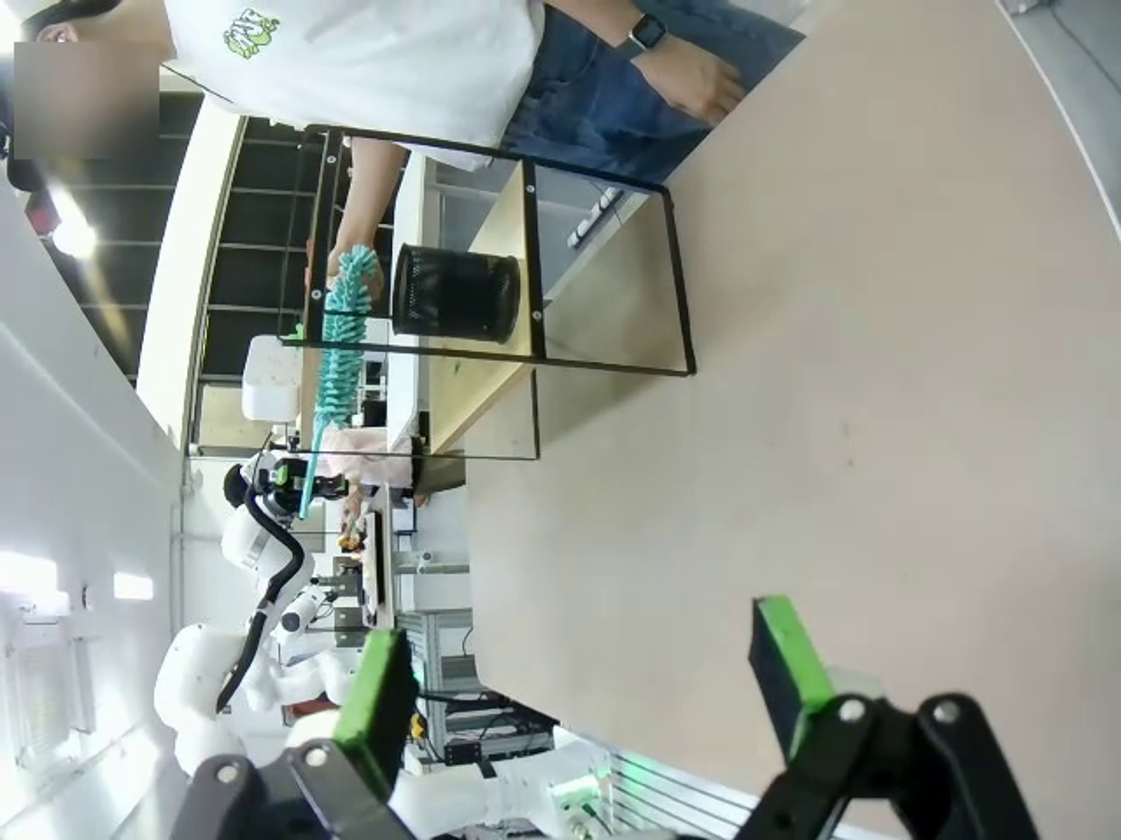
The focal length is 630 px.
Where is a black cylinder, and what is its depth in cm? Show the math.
Pixel: (449, 293)
Edge pixels: (452, 337), (460, 253)
Apparent size = √((460 − 452)² + (337 − 253)²) = 84 px
Physical size ≈ 7.8 cm
Distance = focal length × physical size / apparent size = 630 × 7.8 / 84 = 58.5 cm
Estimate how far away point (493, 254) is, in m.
0.602
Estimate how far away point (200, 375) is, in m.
4.934
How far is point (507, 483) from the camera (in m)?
1.052
